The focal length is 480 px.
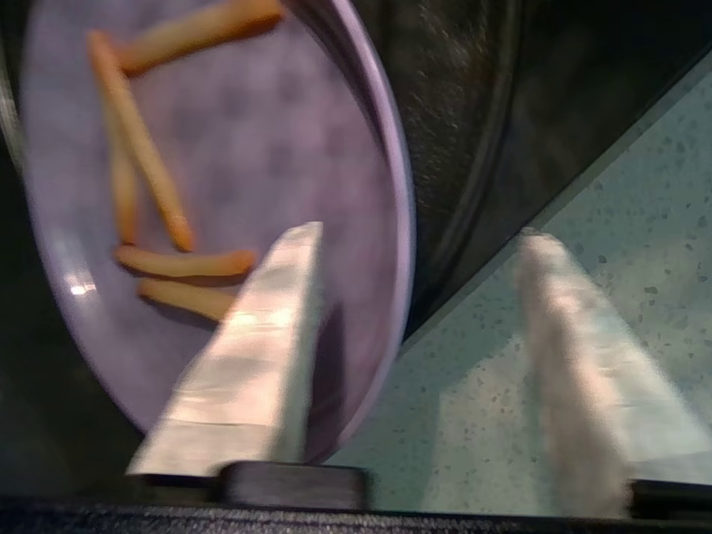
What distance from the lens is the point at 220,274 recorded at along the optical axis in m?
0.17

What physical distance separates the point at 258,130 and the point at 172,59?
0.150 feet

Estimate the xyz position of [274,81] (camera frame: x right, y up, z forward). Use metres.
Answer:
(-0.027, 0.060, 0.155)

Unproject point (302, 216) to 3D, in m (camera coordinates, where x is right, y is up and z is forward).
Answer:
(-0.018, 0.017, 0.160)

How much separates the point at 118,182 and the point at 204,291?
60 millimetres

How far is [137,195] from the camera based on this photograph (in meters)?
0.19

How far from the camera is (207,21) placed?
16.1cm

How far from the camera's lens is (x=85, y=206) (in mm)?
198

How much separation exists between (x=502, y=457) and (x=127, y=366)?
159 millimetres

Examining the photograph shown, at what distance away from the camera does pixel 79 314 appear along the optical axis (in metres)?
0.20

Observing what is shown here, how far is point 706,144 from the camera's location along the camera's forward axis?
143mm

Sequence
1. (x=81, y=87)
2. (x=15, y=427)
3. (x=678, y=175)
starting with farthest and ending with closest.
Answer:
(x=15, y=427)
(x=81, y=87)
(x=678, y=175)

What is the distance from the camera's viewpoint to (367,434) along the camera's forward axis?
0.777ft

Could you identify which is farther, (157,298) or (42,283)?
(42,283)

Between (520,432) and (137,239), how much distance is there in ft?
0.57

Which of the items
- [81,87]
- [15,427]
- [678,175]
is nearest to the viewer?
[678,175]

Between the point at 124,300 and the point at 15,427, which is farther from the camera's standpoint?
the point at 15,427

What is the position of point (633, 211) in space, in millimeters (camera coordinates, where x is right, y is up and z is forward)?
(93, 18, 157)

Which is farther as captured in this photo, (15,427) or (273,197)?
(15,427)

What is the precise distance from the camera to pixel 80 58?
18.8cm

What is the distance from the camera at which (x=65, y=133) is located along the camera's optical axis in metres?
0.19

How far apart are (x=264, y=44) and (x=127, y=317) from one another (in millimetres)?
120

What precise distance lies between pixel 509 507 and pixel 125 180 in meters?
0.21
